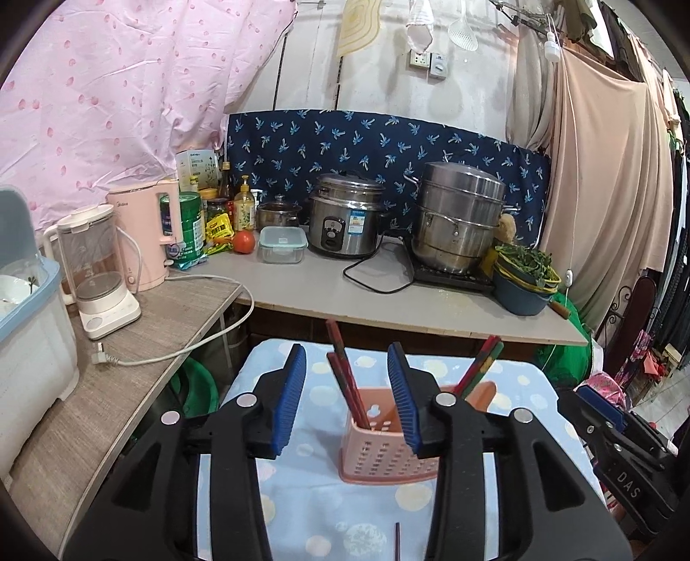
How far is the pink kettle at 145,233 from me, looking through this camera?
Roughly 460 mm.

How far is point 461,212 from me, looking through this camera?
Roughly 678 mm.

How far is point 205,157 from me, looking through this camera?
Roughly 892 mm.

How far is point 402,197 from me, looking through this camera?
Roughly 1044 mm.

